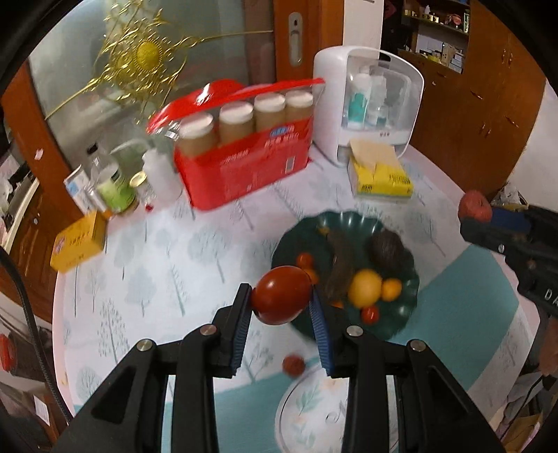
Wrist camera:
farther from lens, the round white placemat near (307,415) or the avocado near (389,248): the avocado
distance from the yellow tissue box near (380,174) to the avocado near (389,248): 18 centimeters
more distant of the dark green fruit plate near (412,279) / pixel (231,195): pixel (231,195)
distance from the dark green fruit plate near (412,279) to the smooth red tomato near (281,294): 29 centimeters
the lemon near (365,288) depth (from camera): 26 centimeters
